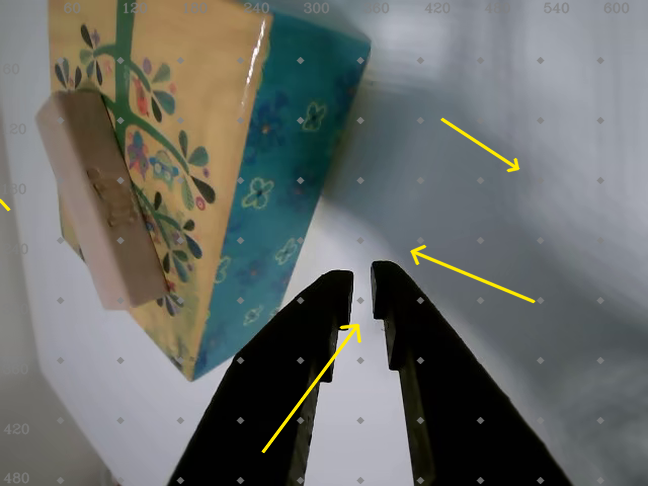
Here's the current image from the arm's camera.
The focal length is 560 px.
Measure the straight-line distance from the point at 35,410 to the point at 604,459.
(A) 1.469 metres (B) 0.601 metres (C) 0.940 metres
B
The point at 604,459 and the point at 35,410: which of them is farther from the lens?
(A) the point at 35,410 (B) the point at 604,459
A
